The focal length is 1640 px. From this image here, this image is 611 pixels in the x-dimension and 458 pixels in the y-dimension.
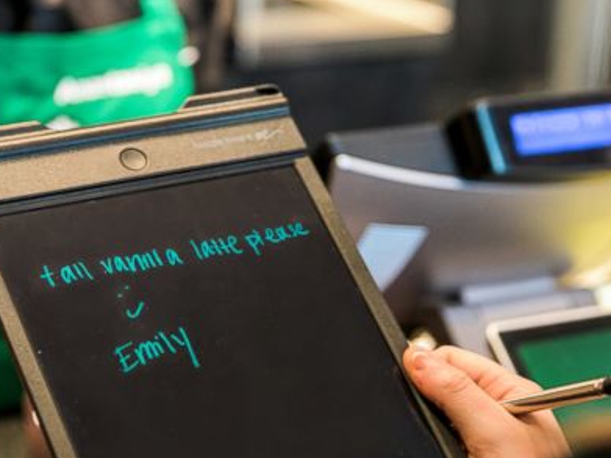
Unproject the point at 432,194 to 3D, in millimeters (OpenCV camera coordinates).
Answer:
(104, -29, 1366)

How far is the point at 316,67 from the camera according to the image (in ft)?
10.0

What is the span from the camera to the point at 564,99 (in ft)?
4.72

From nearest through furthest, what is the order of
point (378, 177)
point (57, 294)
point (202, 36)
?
point (57, 294) < point (378, 177) < point (202, 36)

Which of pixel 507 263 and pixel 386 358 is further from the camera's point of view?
pixel 507 263

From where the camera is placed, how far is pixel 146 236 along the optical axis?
3.38ft

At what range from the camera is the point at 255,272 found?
1.05m

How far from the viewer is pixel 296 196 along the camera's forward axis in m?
1.10

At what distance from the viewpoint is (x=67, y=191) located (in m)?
1.02

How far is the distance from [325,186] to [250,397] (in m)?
0.26

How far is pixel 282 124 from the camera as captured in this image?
44.6 inches

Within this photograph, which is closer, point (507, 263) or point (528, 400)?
point (528, 400)

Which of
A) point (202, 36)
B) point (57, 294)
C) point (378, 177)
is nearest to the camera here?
point (57, 294)

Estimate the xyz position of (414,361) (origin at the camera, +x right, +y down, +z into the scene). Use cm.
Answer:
(7, 8, 104)

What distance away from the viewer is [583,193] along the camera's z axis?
4.74 feet

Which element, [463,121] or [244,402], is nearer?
[244,402]

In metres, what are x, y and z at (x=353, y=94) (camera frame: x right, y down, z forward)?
(0.09, -0.26, 3.14)

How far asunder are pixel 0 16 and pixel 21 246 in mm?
779

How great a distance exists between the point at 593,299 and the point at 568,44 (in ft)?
8.22

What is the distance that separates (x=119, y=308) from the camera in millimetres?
992

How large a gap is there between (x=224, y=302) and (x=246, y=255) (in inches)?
1.6

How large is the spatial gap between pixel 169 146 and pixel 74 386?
20 centimetres

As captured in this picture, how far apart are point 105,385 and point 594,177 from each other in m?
0.62
